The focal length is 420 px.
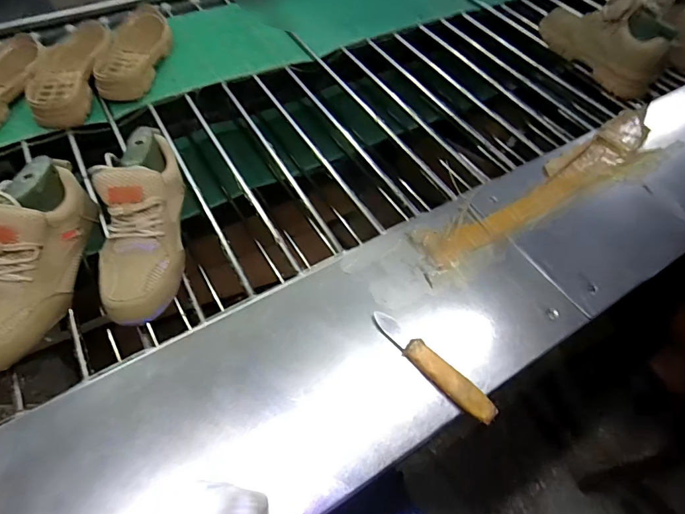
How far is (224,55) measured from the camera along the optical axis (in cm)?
86.2

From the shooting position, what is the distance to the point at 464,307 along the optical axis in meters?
0.52

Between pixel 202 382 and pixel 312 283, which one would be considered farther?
pixel 312 283

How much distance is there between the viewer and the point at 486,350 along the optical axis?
484 mm

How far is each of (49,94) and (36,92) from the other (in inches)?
0.76

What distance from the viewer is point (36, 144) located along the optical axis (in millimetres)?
694

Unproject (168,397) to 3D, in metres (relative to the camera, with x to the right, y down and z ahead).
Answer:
(-0.184, 0.148, 0.443)

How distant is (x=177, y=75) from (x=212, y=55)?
94mm

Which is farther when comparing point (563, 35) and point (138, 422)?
point (563, 35)

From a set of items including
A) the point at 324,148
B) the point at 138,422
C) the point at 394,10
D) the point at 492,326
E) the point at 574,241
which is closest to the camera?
the point at 138,422

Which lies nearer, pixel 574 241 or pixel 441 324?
pixel 441 324

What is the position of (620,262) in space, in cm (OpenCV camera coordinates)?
(36.2, 0.7, 54.8)

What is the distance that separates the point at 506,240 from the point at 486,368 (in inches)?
7.52

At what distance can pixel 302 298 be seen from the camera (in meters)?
0.51

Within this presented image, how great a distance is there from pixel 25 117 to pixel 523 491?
1.35 m

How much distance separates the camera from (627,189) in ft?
2.04

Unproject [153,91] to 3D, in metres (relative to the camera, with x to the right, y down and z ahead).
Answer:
(-0.353, -0.309, 0.771)

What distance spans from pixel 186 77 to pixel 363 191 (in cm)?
53.7

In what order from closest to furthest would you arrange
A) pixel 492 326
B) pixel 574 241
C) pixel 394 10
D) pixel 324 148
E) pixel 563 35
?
pixel 492 326
pixel 574 241
pixel 563 35
pixel 394 10
pixel 324 148

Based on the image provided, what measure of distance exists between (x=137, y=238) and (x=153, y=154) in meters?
0.13

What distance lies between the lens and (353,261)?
0.55 meters

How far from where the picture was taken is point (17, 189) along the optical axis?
0.49 m

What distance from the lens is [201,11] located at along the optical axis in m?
0.95
